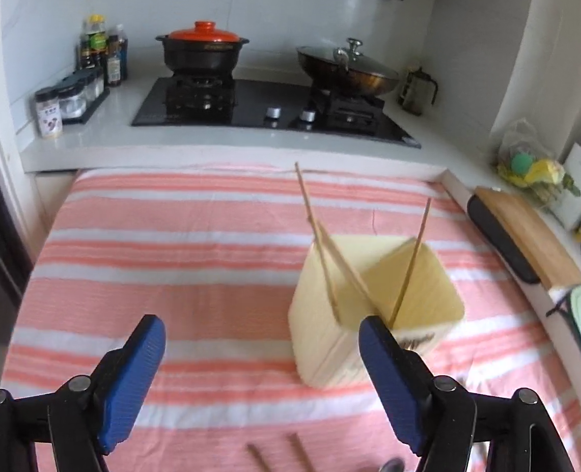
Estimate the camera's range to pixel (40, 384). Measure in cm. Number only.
24

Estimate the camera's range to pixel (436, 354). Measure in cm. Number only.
39

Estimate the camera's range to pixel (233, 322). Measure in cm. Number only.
37

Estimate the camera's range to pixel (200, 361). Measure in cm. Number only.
32

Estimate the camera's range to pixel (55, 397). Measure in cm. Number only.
6

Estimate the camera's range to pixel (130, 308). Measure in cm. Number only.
35

